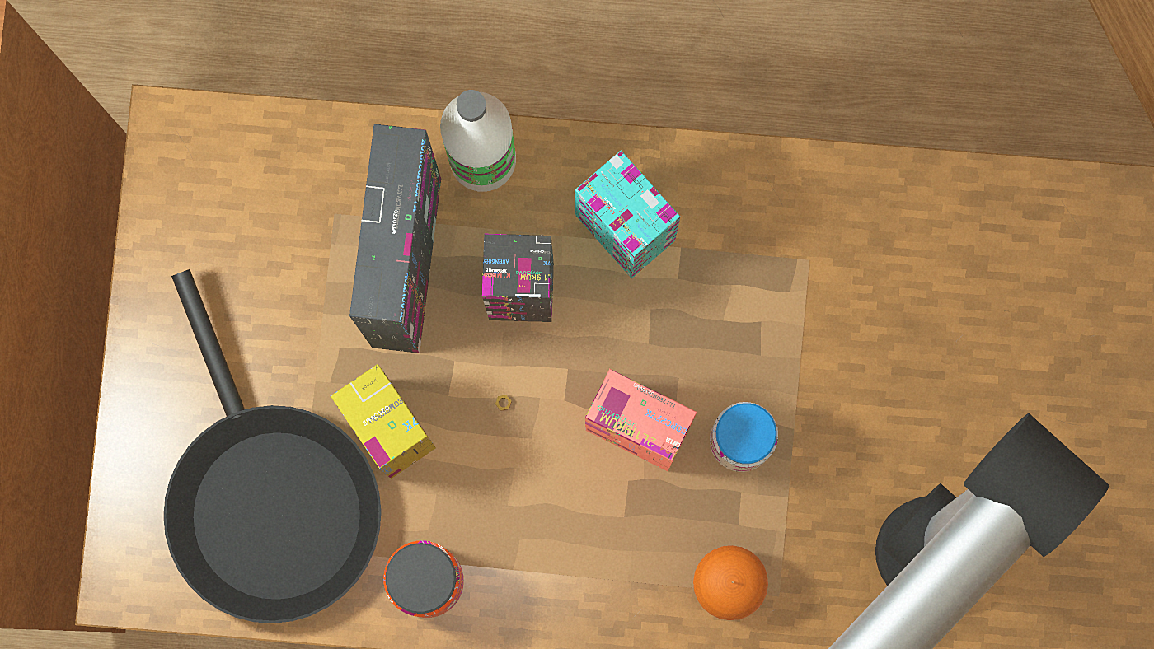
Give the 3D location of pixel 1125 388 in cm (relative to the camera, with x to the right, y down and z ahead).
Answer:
(61.6, 7.2, 293.8)

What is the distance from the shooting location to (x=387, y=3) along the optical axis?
12.308 ft

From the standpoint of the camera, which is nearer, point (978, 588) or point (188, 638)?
point (978, 588)

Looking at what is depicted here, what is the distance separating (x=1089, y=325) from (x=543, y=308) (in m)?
0.625

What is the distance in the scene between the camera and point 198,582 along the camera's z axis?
288.0 centimetres

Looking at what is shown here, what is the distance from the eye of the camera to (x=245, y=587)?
2.910 m

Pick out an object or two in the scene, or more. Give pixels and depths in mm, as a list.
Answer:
- box [626, 214]: 2792 mm
- pan [267, 501]: 2922 mm

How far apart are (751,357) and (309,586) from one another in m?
0.557

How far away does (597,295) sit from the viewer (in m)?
2.953

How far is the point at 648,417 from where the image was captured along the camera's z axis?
9.094ft

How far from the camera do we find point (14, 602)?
2.925 meters

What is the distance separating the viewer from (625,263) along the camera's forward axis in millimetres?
2897

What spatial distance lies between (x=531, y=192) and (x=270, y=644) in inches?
38.28

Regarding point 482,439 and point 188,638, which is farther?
point 188,638

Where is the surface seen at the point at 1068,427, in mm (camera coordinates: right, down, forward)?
(551, 116, 2933)

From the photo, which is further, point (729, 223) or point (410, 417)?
point (729, 223)

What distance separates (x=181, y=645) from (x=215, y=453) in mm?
794

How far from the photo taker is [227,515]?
292.0 cm
